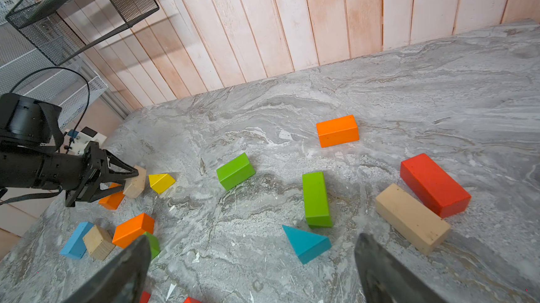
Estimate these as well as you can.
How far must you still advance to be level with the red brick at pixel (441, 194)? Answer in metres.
I'd say 0.104 m.
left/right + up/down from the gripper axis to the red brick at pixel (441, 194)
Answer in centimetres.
You'd move 19.4 cm right and 6.7 cm down.
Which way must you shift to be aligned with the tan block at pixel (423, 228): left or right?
Right, no doubt.
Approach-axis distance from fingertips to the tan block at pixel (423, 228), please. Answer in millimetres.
Around 81 mm to go.
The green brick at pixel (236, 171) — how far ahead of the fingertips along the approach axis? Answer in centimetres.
It's 23.0 cm.
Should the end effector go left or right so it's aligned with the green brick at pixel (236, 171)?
Going by the photo, left.
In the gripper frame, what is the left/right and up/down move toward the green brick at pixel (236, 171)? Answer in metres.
Shift 0.034 m left and 0.136 m down.
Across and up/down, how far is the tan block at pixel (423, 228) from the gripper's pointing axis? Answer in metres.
Go 0.165 m right and 0.086 m down.
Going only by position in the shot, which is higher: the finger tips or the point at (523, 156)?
In the shot, the point at (523, 156) appears higher than the finger tips.
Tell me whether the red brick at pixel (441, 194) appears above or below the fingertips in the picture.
In the picture, the red brick at pixel (441, 194) is above the fingertips.
